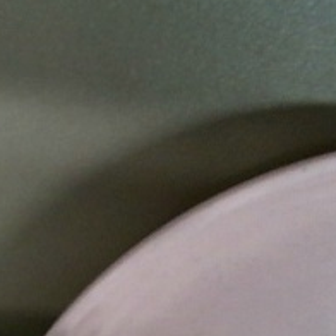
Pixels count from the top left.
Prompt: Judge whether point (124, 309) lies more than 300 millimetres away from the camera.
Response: no

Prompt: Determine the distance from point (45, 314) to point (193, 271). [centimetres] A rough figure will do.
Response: approx 4 centimetres

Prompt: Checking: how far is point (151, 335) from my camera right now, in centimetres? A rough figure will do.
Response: Roughly 17 centimetres from the viewpoint.

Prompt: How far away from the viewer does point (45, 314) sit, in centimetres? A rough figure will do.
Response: 17 centimetres or so.

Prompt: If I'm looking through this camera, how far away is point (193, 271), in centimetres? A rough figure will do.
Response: Maybe 17 centimetres.

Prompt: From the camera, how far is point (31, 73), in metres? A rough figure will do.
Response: I'd say 0.15 metres.

